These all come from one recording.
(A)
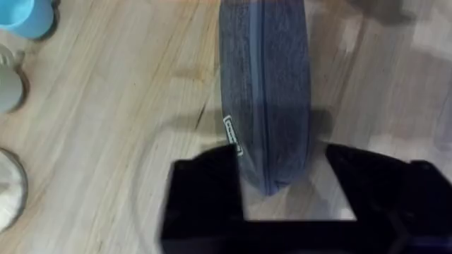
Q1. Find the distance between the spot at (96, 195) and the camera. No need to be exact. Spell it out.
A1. eleven inches

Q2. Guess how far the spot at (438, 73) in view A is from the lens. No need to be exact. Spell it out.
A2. ten inches

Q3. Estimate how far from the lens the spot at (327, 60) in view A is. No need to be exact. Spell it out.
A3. eleven inches

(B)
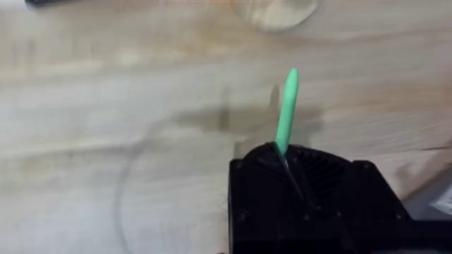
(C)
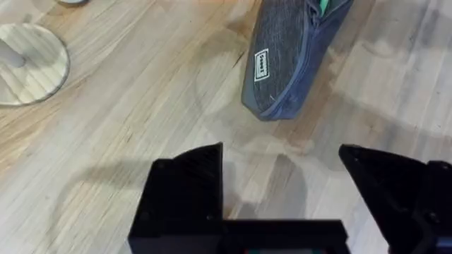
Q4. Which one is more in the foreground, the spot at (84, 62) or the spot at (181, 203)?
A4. the spot at (181, 203)

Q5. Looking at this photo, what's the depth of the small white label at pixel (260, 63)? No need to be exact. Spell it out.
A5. twelve inches

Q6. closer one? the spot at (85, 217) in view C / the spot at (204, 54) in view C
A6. the spot at (85, 217) in view C

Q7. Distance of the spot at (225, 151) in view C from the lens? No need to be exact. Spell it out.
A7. thirteen inches

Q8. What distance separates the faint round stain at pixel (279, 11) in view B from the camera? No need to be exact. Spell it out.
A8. twelve inches

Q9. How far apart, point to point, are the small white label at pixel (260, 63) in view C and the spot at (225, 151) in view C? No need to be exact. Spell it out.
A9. five inches

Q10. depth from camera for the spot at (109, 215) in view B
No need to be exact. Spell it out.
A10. twelve inches

